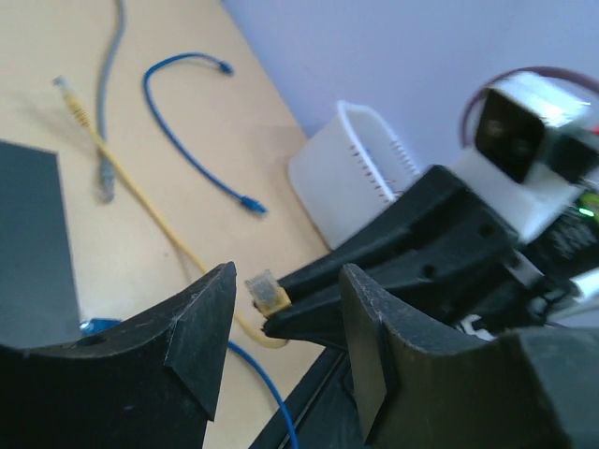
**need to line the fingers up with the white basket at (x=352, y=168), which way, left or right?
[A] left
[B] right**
[B]

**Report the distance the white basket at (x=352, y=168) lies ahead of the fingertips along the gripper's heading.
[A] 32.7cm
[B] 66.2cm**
[A]

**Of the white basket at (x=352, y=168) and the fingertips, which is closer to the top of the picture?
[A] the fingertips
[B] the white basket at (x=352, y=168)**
[B]

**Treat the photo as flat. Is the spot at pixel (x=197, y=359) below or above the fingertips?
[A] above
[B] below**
[B]

